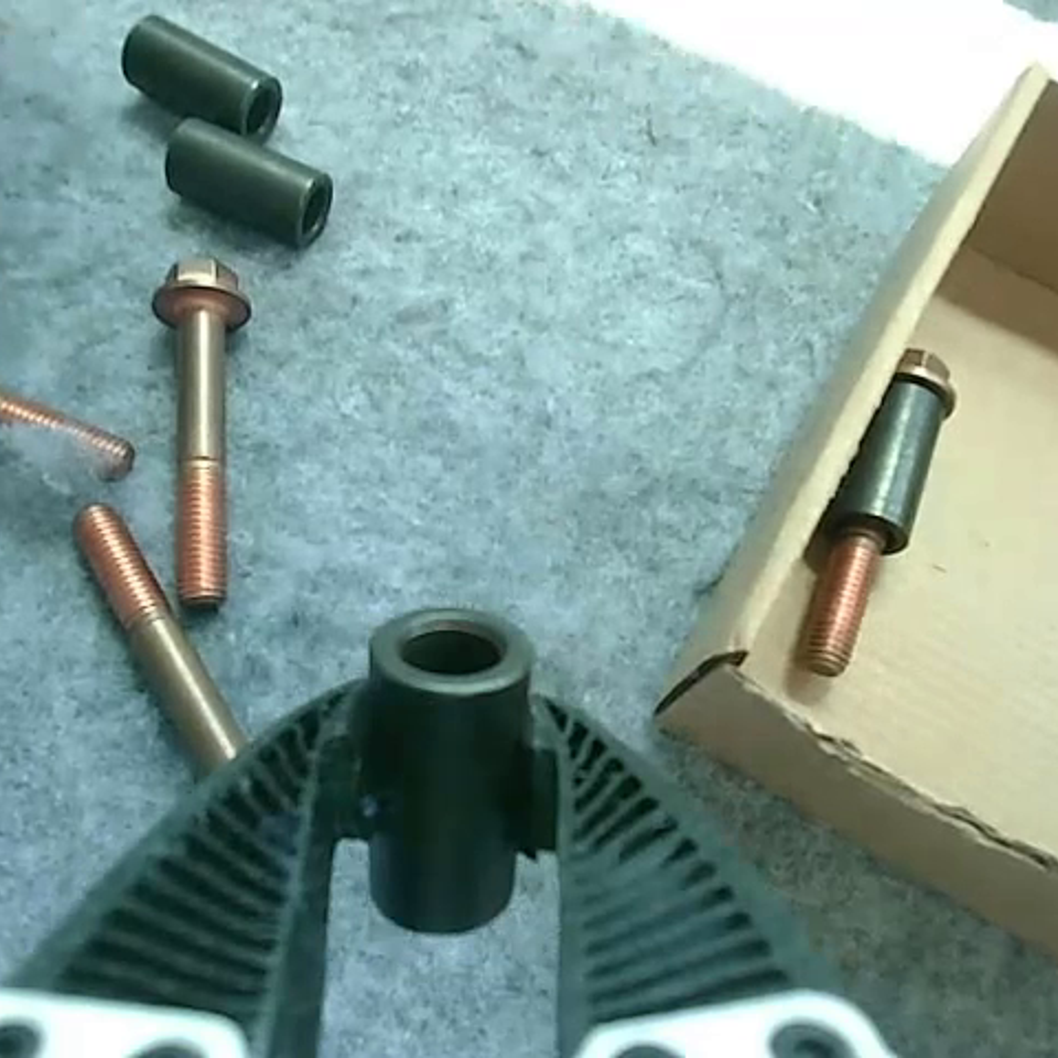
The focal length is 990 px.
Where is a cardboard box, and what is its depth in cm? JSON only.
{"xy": [1026, 686], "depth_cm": 20.9}
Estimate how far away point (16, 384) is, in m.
0.21
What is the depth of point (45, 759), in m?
0.19
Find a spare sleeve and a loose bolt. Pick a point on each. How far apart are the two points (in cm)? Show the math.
Spare sleeve: at (247, 181), depth ≈ 22.3 cm
Loose bolt: at (203, 430), depth ≈ 20.4 cm
Difference across the image ≈ 5.8 cm
Depth difference = 22.3 − 20.4 = 1.9 cm
Total distance = √(difference across the image² + depth difference²) = √(5.8² + 1.9²) = 6.1 cm
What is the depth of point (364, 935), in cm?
18.0
